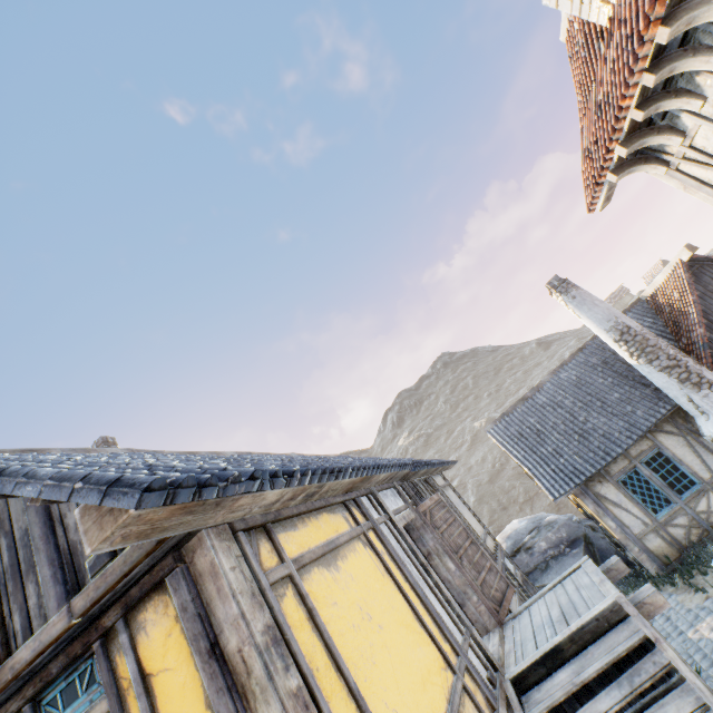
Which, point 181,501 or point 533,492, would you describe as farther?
point 533,492

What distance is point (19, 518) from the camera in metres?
2.90

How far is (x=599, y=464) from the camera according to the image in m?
10.7

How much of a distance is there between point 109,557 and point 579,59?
29.6ft

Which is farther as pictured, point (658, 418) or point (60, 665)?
point (658, 418)

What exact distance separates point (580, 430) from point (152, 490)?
1319cm

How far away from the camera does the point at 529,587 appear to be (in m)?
10.6

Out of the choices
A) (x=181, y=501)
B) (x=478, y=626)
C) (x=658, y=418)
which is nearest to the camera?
(x=181, y=501)

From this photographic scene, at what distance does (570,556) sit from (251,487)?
13657mm

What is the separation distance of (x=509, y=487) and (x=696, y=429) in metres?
37.6

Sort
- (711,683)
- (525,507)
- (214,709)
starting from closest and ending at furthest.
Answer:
1. (214,709)
2. (711,683)
3. (525,507)

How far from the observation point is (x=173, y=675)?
2.35 m

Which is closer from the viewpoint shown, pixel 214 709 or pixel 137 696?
pixel 214 709

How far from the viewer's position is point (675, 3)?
10.6ft

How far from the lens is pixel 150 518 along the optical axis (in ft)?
5.97

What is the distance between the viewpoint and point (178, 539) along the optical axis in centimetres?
245

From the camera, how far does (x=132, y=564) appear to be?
233 centimetres

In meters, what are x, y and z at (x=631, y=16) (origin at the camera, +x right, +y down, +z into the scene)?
(2.89, -3.58, 3.75)

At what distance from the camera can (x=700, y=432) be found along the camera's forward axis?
10.1m

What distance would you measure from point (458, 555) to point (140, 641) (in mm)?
5480

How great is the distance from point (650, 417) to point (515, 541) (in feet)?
22.4

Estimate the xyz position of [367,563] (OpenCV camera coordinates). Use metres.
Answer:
(0.12, 2.38, 4.10)

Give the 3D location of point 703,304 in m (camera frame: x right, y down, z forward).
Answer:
(10.16, -1.52, 10.44)
